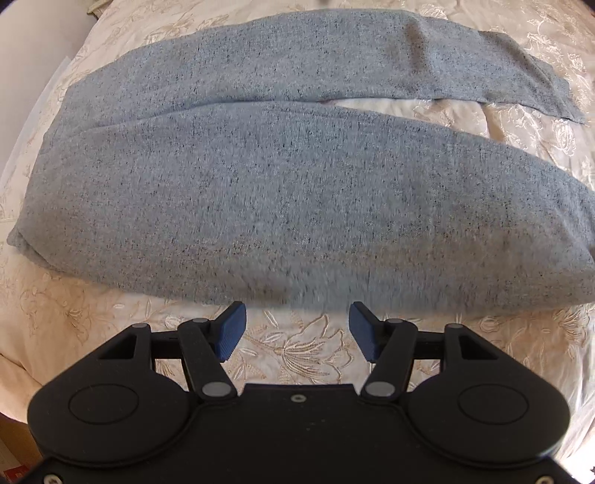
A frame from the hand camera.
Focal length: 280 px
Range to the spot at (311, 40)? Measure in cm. 27.4 cm
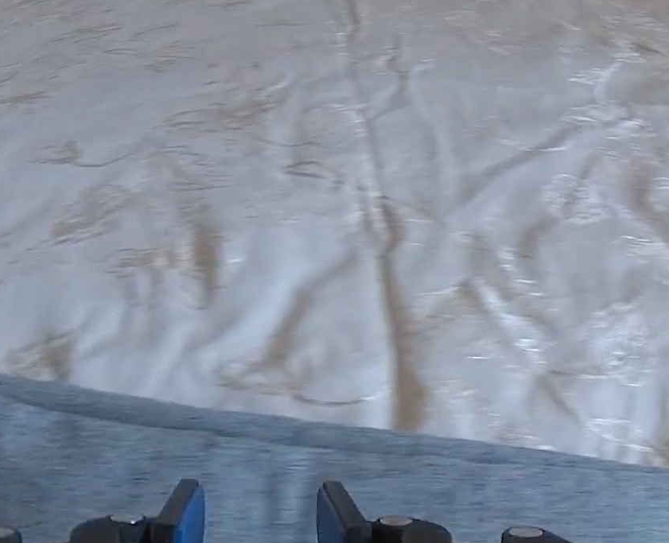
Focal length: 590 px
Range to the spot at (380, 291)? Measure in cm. 33.5 cm
